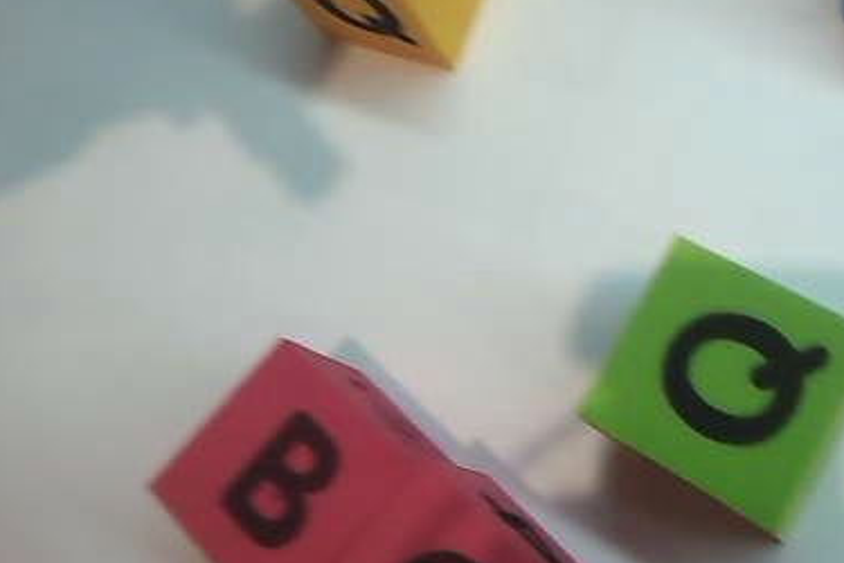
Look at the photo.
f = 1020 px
Operator: Considering the gripper fingers open to 0.086 m, is the green block seen at 732,379 too wide to fit between them? (yes/no)
Robot: no
Operator: Camera stays still; the green block seen at 732,379 moves. Right or left to be horizontally centred?
Robot: left
